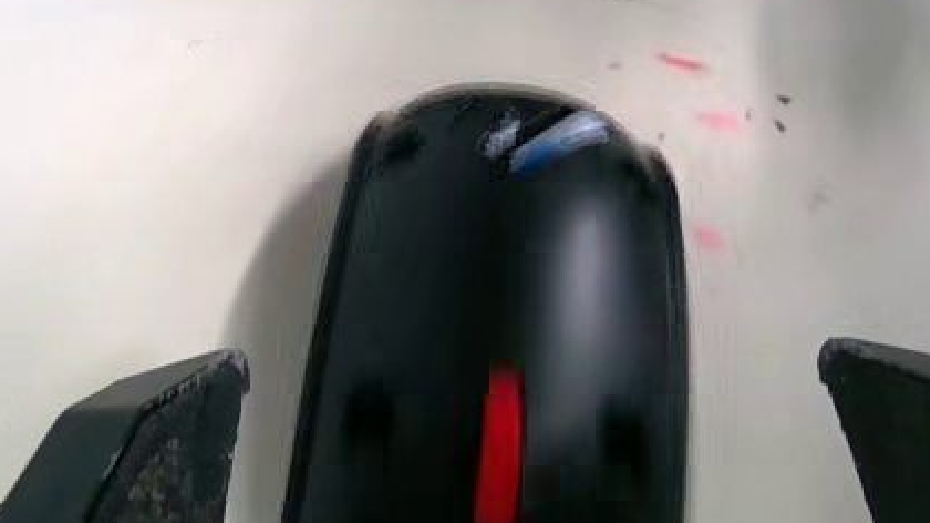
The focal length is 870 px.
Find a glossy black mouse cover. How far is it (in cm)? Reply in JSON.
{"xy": [490, 431], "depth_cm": 12.0}
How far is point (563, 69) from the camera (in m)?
0.201
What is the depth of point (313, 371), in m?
0.140
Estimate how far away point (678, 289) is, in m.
0.151
